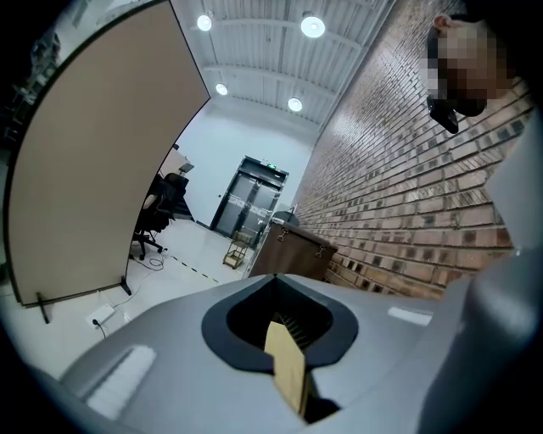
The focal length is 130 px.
[request] Roughly how far is the point at [200, 127] from the point at [268, 149] in the actual scene? Spell it out.
[reply] Three hundred thirteen centimetres.
[request] Is the point at [200, 127] less than 900 centimetres from the camera? True or false?
[reply] True.
[request] Kindly provide the distance between the point at [287, 170] and the point at [226, 116]. Spell it out.
[reply] Three hundred sixty centimetres.
